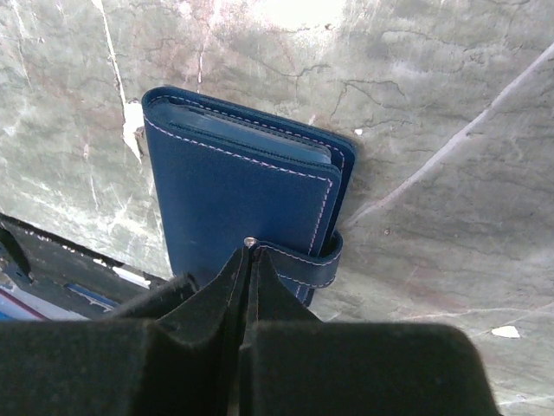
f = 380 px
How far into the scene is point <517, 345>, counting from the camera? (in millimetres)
around 160 mm

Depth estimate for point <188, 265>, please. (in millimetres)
around 171 mm

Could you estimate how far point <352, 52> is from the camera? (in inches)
around 4.1 in

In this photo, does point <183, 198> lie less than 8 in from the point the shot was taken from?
yes

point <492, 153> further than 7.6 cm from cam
yes

